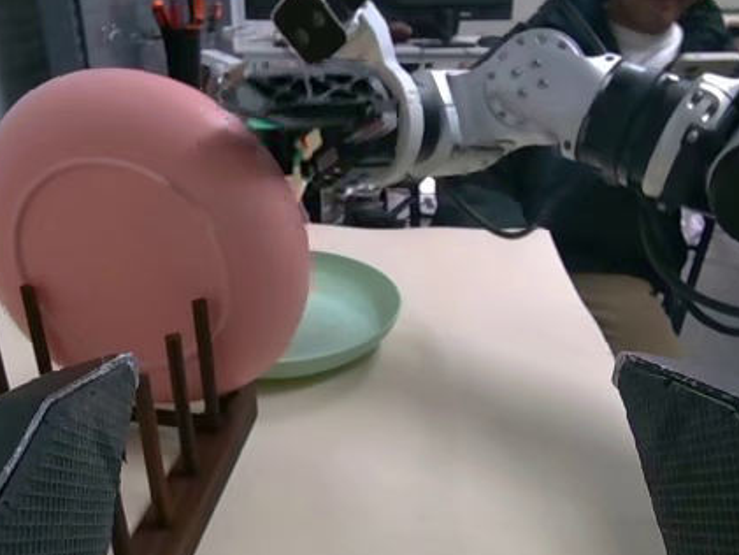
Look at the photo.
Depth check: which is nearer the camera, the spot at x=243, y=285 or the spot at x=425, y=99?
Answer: the spot at x=243, y=285
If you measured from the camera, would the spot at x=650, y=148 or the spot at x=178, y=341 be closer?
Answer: the spot at x=178, y=341
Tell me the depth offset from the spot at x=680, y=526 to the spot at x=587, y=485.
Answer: 0.274 m
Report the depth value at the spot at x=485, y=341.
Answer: 0.496 m
